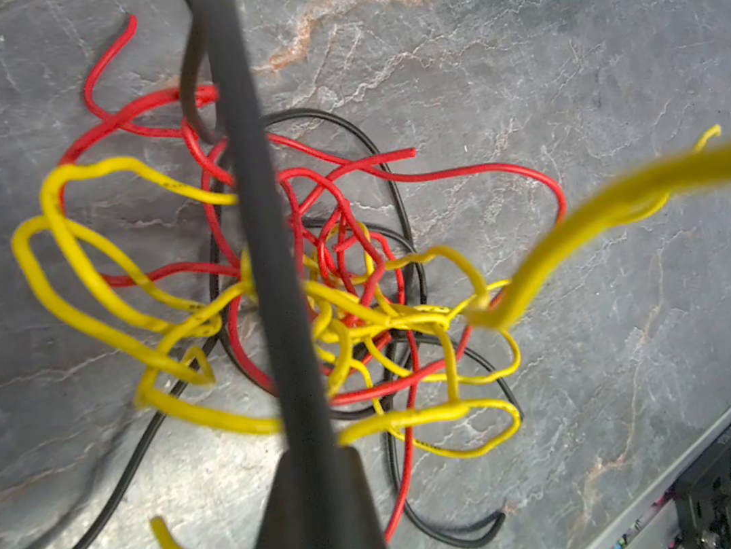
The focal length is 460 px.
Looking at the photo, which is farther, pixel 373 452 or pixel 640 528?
pixel 640 528

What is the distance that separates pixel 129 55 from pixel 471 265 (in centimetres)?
17.3

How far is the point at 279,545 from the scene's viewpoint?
72 mm

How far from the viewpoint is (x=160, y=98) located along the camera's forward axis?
0.488ft

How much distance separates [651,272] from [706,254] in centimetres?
10.7

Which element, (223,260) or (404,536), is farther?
(404,536)

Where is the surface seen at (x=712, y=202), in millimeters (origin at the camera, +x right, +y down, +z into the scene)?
(310, -65, 454)

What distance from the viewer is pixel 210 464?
16.3 cm

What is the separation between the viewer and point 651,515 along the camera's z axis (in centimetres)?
35.1

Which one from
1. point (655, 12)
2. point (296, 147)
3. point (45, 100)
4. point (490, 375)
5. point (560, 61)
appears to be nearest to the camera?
point (45, 100)

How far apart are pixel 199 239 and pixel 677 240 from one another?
38.8 cm

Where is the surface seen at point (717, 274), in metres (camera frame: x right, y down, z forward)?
(0.302, -0.004, 0.444)

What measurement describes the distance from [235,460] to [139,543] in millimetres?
37

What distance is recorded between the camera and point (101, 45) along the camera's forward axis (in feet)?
0.458

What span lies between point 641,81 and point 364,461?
35.9 cm

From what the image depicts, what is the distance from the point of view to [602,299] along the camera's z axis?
0.325 m

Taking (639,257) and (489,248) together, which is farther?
(639,257)

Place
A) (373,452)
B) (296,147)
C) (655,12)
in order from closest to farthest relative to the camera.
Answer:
(296,147), (373,452), (655,12)

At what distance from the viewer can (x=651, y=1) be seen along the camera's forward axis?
40.7 centimetres

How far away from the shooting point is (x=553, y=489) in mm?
282

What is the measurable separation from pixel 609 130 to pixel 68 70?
1.139 feet

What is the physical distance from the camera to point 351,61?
0.205 metres

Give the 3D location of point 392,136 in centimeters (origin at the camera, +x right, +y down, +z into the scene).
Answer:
(1.2, -6.3, 21.9)
